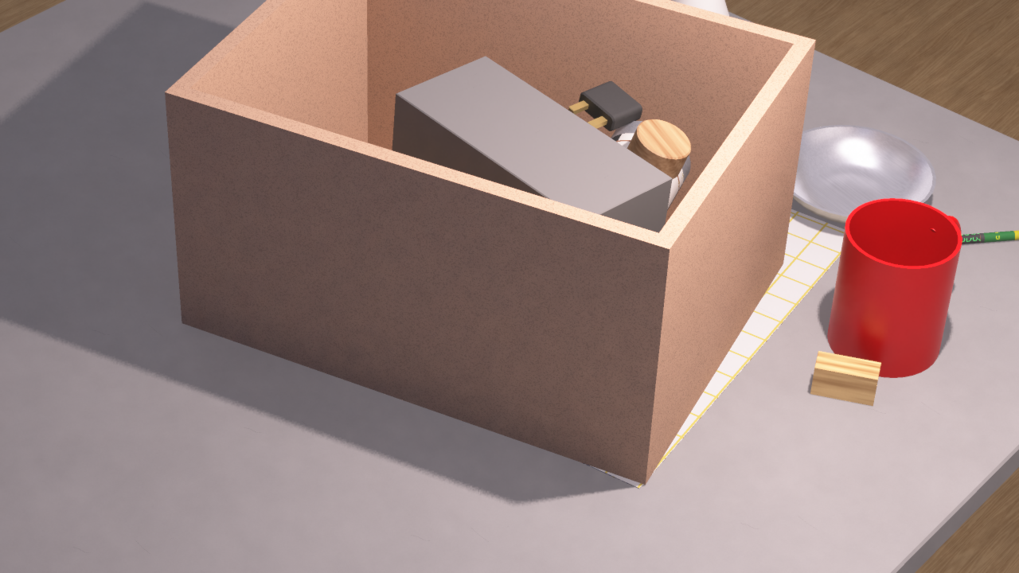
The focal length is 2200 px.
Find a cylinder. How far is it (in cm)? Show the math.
Position in the image: (661, 146)
Edge pixels: (637, 128), (686, 160)
Span in pixels = sqrt((686 - 637)^2 + (160 - 128)^2) = 59 px
Physical span: about 4.5 cm
Depth = focal length * physical span / span in pixels = 2200 * 4.5 / 59 = 167.8 cm
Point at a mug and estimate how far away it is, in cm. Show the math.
Position in the image: (892, 295)
Edge pixels: (879, 376), (909, 200)
Span in pixels = sqrt((909 - 879)^2 + (376 - 200)^2) = 179 px
Physical span: about 14.1 cm
Depth = focal length * physical span / span in pixels = 2200 * 14.1 / 179 = 173.3 cm
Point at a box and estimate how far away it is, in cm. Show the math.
Position in the image: (526, 144)
Edge pixels: (400, 91), (663, 172)
Span in pixels = sqrt((663 - 400)^2 + (172 - 91)^2) = 275 px
Physical span: about 21.2 cm
Depth = focal length * physical span / span in pixels = 2200 * 21.2 / 275 = 169.6 cm
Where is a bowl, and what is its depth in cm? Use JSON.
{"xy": [858, 170], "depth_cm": 194.0}
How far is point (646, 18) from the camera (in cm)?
174.3
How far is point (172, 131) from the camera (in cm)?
163.2
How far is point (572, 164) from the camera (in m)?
1.612
